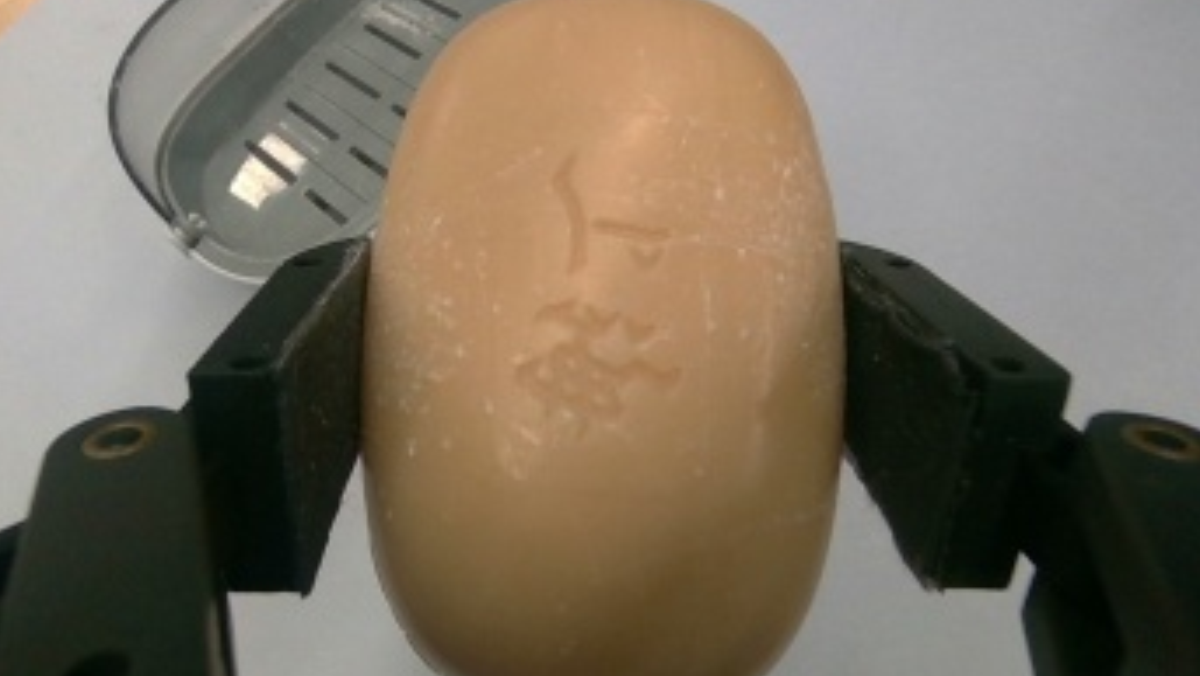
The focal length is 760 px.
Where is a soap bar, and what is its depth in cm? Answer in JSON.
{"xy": [603, 390], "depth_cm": 8.1}
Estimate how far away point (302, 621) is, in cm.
20.6
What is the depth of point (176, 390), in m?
0.228
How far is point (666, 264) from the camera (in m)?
0.084
